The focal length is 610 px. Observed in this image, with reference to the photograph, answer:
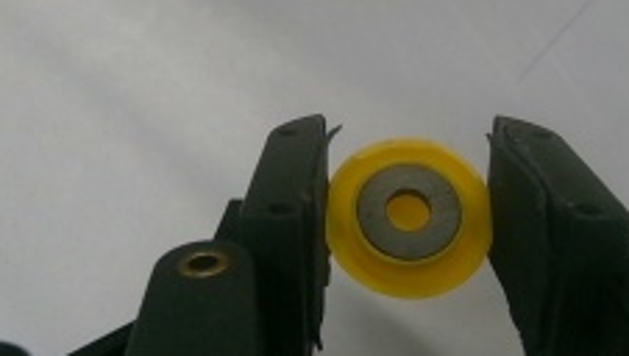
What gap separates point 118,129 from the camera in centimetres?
17.8

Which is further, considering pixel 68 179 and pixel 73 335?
pixel 68 179

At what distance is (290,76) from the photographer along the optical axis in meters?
0.181

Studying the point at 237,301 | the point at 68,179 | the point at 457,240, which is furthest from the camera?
the point at 68,179

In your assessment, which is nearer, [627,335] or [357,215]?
[627,335]

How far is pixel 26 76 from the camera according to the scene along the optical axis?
196 millimetres

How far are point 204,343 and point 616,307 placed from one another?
4.7 centimetres

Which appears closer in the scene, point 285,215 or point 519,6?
point 285,215

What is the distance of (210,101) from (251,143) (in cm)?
2.2

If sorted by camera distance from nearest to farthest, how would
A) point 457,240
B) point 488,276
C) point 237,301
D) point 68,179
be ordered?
1. point 237,301
2. point 457,240
3. point 488,276
4. point 68,179

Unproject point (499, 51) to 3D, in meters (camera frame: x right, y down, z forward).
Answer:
(0.055, -0.038, 0.175)

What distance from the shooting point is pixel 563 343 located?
2.95 inches

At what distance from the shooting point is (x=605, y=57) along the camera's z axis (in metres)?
0.168

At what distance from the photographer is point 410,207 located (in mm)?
92

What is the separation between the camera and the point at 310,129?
99 mm

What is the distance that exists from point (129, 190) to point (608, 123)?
0.129 metres

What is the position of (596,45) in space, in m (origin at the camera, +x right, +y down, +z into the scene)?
(0.083, -0.039, 0.171)

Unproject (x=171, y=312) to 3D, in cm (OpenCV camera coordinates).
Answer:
(-1.5, 1.4, 6.4)

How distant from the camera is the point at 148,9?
207mm

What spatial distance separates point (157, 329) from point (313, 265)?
24 millimetres

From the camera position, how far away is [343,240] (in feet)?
0.302

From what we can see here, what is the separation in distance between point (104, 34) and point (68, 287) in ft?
0.295
